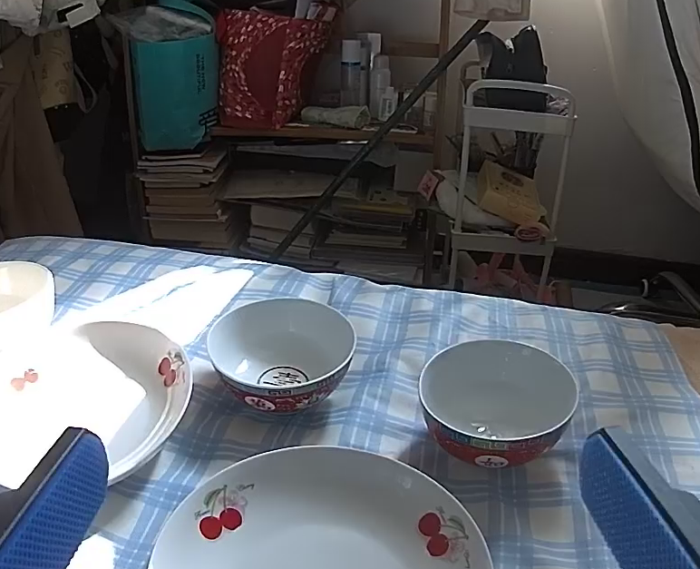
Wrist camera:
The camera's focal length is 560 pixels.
**Question:** which is deeper pixel (x=67, y=83) or pixel (x=182, y=491)
**Answer:** Pixel (x=67, y=83)

**Question:** Pixel (x=448, y=299) or pixel (x=361, y=353), which one's closer?
**Answer:** Pixel (x=361, y=353)

**Question:** Which one is closer up, pixel (x=151, y=388) or pixel (x=19, y=58)?
**Answer:** Pixel (x=151, y=388)

**Question:** How far does the camera sit from pixel (x=520, y=561)? Answer in cm.
**Answer:** Approx. 29.8 centimeters

**Question:** Any idea how far pixel (x=151, y=388) is from pixel (x=448, y=299)? Answer in cm.
**Answer:** Approx. 30.8 centimeters

